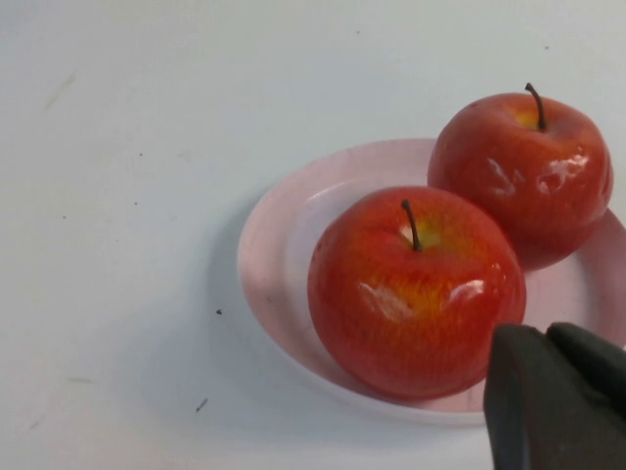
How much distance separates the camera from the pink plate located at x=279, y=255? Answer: Along the camera's viewing axis, the pink plate located at x=279, y=255 is 29.9 centimeters out.
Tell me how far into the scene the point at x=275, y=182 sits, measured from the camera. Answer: The depth at the point at x=275, y=182 is 35.4 centimeters.
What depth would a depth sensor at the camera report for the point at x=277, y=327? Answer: The point at x=277, y=327 lies at roughly 26.2 centimeters from the camera.
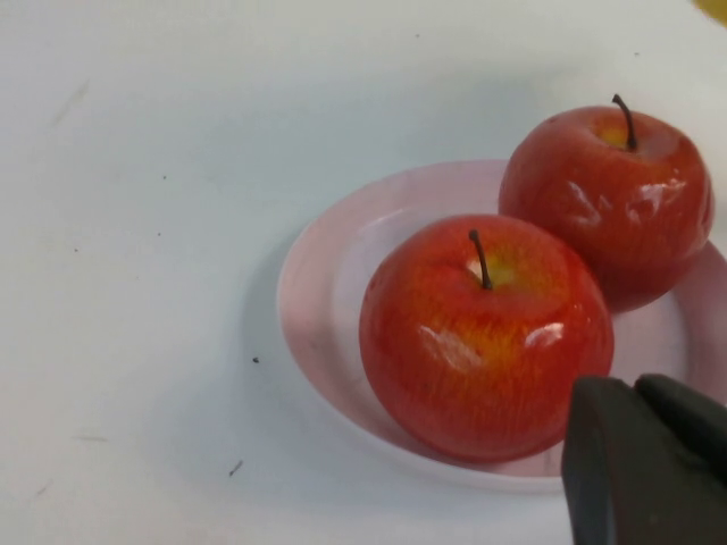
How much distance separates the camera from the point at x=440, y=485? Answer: Along the camera's viewing axis, the point at x=440, y=485 is 23.2 centimeters out.
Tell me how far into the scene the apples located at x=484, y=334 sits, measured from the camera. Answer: The depth at the apples located at x=484, y=334 is 18.7 centimeters.
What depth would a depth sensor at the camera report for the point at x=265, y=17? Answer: The point at x=265, y=17 lies at roughly 55.2 centimeters from the camera.
